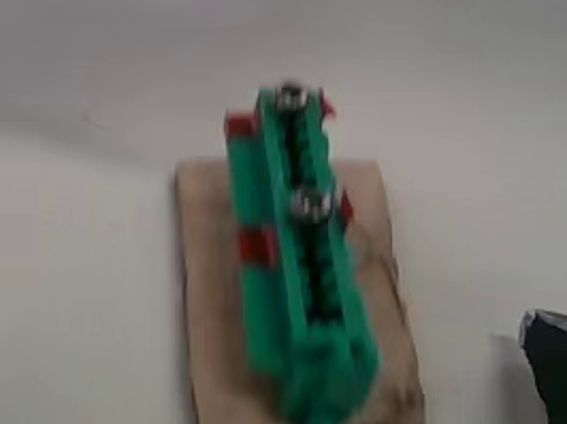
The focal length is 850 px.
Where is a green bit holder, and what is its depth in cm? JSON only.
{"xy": [310, 339], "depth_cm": 9.0}
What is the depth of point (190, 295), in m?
0.106
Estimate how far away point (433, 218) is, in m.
0.120
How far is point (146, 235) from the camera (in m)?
0.119
